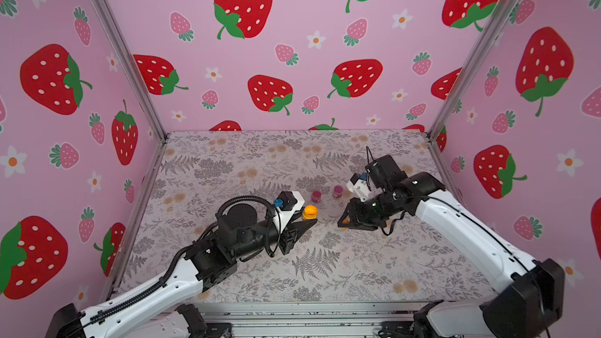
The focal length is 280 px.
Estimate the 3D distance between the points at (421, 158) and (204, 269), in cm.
97.2
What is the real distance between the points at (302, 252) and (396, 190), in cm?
44.3
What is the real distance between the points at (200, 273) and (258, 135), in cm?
78.9
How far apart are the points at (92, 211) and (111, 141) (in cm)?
22.8
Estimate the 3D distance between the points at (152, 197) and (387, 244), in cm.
83.8
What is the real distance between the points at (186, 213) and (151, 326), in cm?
45.5
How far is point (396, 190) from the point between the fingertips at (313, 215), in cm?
19.7
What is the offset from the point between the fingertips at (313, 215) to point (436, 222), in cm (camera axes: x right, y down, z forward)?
21.0, -1.5, -14.6
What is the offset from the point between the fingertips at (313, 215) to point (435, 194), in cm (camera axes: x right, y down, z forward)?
21.6, -6.4, -12.9
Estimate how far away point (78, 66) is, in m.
0.77
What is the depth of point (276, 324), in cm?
78.7
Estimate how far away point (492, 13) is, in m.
0.88
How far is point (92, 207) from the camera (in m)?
0.82
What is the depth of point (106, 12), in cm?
84.6
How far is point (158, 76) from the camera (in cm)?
105.5
